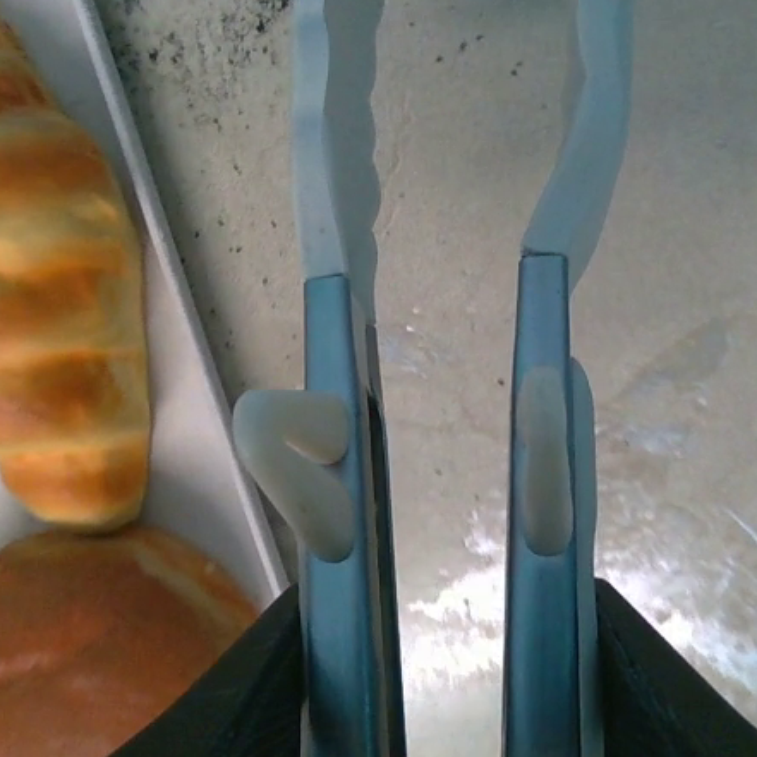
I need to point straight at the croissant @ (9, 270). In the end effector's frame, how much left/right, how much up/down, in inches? left 4 inches and up 1 inch
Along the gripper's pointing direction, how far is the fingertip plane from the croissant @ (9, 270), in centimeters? 8 centimeters
